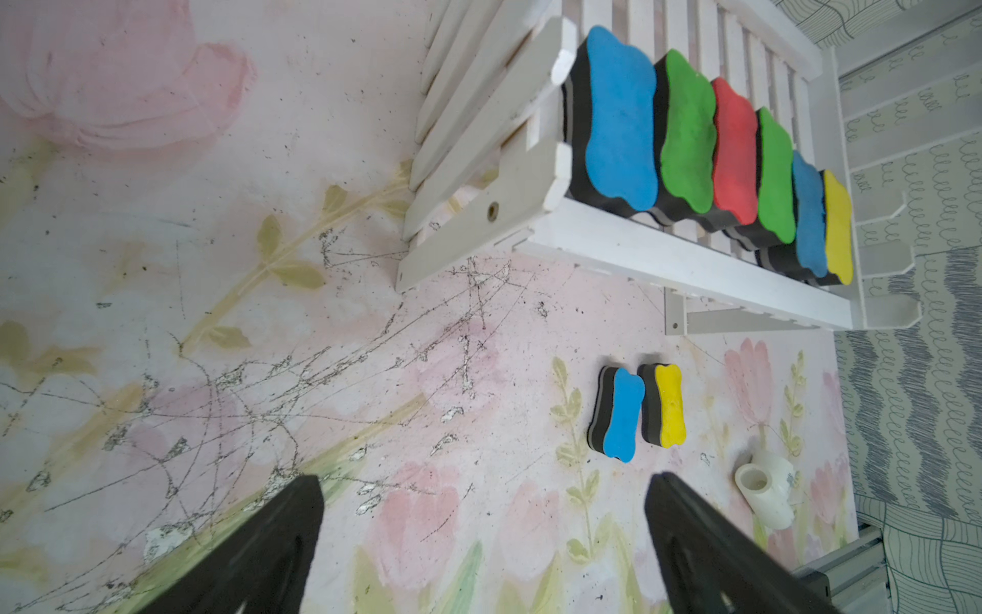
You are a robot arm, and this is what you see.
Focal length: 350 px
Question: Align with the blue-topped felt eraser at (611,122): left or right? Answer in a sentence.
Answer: The side of the gripper that the blue-topped felt eraser at (611,122) is on is the right.

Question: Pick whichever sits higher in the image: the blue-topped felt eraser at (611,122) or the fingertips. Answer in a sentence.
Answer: The blue-topped felt eraser at (611,122) is higher in the image.

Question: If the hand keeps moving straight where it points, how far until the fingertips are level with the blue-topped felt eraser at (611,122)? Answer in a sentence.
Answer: The remaining forward travel before the fingers are even with the blue-topped felt eraser at (611,122) is 8.9 cm.

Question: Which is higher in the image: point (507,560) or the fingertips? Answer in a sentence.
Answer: In the image, the fingertips appear higher than point (507,560).

